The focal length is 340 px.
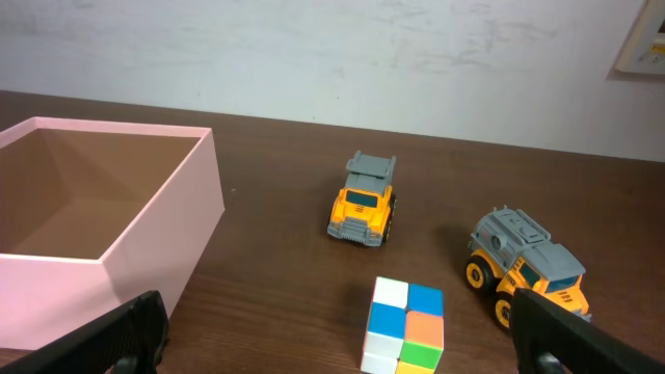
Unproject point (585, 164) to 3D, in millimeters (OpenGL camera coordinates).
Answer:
(419, 35, -547)

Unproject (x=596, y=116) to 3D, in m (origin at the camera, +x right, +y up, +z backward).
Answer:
(0.436, 0.112, -0.545)

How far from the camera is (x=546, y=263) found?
0.254 meters

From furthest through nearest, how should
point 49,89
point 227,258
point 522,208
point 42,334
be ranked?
point 49,89
point 522,208
point 227,258
point 42,334

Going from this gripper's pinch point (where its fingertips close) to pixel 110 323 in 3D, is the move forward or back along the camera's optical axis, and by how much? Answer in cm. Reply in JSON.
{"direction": "back", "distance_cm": 2.3}

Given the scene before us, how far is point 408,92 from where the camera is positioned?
573 mm

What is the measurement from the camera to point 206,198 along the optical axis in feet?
1.101

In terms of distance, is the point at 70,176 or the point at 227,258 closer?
the point at 227,258

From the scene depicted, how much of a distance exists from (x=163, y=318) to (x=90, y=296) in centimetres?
14.8

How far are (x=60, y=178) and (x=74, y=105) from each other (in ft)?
1.197

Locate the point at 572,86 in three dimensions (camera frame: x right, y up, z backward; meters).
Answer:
(0.383, 0.156, -0.527)

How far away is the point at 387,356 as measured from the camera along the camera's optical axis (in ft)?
0.755

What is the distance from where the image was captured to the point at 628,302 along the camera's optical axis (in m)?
0.313

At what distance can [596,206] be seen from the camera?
17.56 inches

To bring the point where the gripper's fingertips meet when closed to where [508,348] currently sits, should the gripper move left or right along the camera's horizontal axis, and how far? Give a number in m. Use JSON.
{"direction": "right", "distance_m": 0.144}

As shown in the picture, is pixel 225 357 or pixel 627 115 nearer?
pixel 225 357

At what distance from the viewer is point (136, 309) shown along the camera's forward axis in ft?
0.262

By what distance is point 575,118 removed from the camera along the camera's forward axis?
552 millimetres

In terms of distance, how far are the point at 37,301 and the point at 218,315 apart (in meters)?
0.121

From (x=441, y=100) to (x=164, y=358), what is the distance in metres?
0.526

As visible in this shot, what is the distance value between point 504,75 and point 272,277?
47.6 centimetres

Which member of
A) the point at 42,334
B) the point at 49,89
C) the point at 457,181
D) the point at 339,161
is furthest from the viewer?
the point at 49,89

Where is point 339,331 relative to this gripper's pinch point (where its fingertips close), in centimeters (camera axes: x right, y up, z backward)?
(0.8, -8.4, -18.0)

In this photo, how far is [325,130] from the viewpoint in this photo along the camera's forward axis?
0.603 metres

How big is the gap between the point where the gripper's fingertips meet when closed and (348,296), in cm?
22.1

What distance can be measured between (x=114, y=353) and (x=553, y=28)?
0.623 meters
